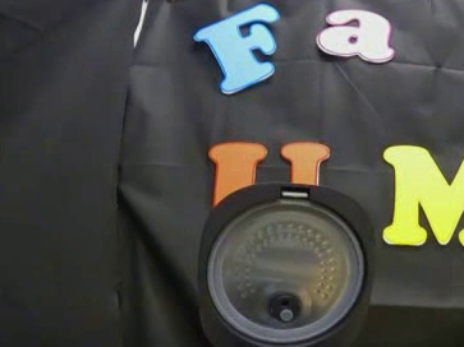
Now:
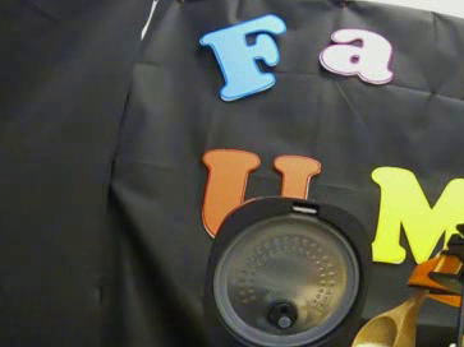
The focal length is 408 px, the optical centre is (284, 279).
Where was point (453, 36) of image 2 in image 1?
[451, 8]
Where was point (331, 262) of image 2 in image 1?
[331, 247]
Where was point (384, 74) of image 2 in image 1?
[385, 52]
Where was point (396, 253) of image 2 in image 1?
[417, 234]
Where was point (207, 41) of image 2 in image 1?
[201, 37]
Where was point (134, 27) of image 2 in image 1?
[126, 30]
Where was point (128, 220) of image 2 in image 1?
[140, 222]
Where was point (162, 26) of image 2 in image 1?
[155, 26]
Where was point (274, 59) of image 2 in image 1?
[270, 48]
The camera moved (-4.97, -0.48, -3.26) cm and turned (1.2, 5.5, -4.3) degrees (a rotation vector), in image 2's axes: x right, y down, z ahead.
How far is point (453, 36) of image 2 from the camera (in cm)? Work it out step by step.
In image 1: (451, 8)
Lens distortion: too large to triangulate
Depth by eye ≈ 104.2 cm
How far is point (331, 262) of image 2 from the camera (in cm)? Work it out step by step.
In image 1: (331, 247)
Lens distortion: too large to triangulate
Depth by eye ≈ 53.6 cm
